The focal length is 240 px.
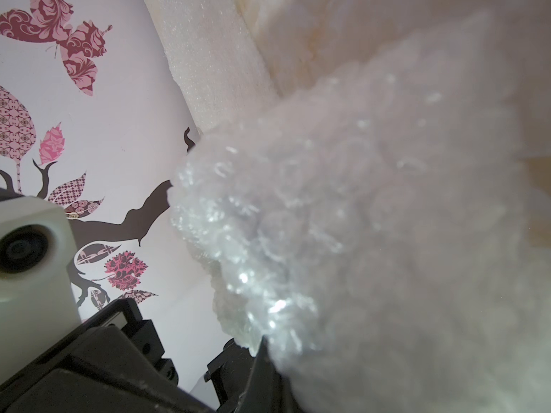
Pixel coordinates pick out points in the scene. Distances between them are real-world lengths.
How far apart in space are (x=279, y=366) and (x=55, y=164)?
0.63 m

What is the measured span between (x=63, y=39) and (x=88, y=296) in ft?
1.64

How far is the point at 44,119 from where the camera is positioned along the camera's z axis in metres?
0.48

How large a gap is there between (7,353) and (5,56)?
597mm

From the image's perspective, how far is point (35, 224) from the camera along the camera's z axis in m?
0.11

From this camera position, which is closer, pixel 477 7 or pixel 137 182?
pixel 477 7

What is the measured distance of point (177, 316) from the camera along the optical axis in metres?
0.64

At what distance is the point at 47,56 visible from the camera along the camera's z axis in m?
0.47

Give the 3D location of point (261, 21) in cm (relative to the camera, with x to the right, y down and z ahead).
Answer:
(-1.0, -12.3, 16.7)

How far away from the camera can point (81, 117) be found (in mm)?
505

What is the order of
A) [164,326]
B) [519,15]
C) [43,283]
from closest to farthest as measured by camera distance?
1. [519,15]
2. [43,283]
3. [164,326]

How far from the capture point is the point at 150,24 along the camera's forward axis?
0.53 metres

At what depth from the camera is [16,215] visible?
101 millimetres

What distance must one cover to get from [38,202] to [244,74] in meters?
0.18

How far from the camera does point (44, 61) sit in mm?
471

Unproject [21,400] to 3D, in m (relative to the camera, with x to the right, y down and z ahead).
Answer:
(-0.105, 0.075, 0.104)

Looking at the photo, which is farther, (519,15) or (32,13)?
(32,13)

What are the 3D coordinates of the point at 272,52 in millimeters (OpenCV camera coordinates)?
(-2, -104, 170)

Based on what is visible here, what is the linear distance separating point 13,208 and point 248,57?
0.587 ft

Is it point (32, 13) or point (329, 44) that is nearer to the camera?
point (329, 44)

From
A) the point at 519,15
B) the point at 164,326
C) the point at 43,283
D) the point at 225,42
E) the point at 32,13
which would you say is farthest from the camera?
the point at 164,326

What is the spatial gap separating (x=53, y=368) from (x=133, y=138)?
0.53 meters

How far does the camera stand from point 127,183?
0.56m
